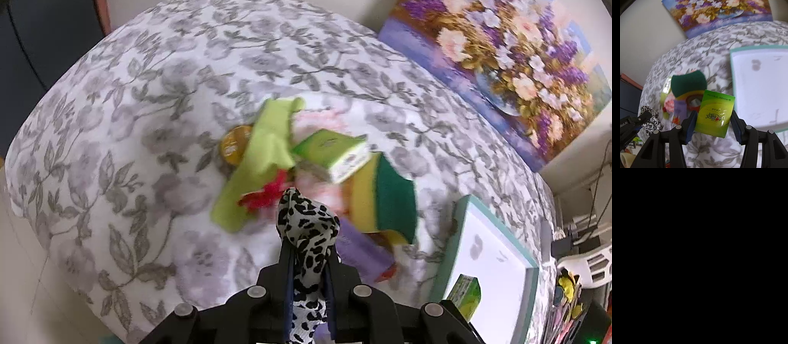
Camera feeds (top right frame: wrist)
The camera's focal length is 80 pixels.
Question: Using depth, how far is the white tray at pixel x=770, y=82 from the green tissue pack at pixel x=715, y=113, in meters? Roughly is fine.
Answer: Approximately 0.16 meters

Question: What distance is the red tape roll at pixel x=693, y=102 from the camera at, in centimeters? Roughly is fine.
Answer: Approximately 20 centimeters

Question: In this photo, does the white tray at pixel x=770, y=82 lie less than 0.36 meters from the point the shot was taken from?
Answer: Yes

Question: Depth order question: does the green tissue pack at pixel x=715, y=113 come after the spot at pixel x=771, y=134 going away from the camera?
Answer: Yes

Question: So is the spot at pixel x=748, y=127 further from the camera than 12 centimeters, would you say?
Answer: No

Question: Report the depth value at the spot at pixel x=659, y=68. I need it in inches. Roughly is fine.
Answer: Approximately 20 inches

